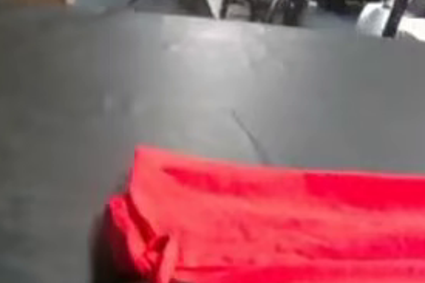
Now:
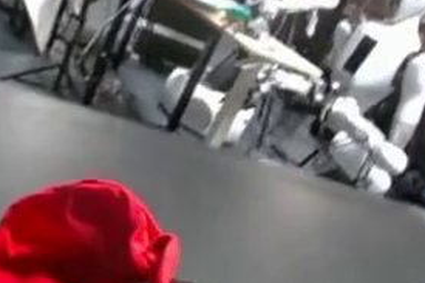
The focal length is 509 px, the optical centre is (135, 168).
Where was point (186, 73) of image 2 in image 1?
[381, 6]
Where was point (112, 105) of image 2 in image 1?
hidden
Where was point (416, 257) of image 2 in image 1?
out of view
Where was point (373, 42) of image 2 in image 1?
out of view
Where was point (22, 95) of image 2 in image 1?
[307, 32]
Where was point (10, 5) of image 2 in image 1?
out of view
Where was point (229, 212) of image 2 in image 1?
out of view
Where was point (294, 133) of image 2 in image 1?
out of view
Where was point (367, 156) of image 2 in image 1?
out of view
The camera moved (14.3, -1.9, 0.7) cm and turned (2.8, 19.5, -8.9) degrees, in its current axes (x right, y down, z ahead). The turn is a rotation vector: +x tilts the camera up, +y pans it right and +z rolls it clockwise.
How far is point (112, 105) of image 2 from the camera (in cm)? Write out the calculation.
In image 1: hidden, so can't triangulate
Depth ≈ 286.7 cm
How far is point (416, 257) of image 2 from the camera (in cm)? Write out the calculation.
In image 1: out of view, so can't triangulate
Depth ≈ 68.9 cm
